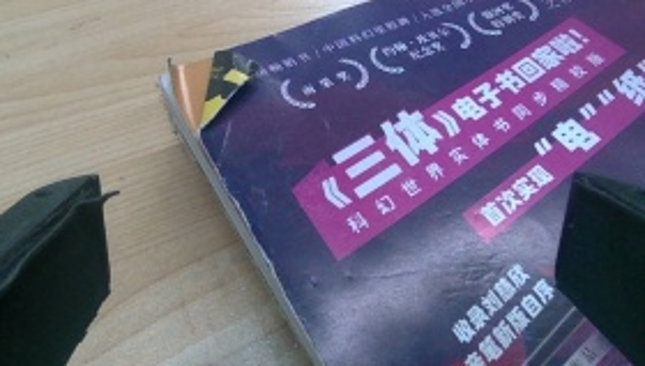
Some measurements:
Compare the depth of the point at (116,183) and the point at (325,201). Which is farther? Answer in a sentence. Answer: Comparing how far the point at (116,183) and the point at (325,201) are from the camera, the farther is the point at (116,183).
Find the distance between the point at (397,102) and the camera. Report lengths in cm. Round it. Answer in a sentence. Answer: Along the camera's viewing axis, the point at (397,102) is 16 cm out.
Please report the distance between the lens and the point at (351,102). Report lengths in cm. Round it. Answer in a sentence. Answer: The camera's distance to the point at (351,102) comes out to 16 cm.
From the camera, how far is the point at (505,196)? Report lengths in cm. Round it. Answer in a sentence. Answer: The point at (505,196) sits 14 cm from the camera.
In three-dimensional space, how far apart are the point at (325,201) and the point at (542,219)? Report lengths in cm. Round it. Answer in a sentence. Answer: As the crow flies, the point at (325,201) to the point at (542,219) is 6 cm.
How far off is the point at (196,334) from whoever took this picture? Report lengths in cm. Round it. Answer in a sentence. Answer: From the viewpoint of this photo, the point at (196,334) is 14 cm away.
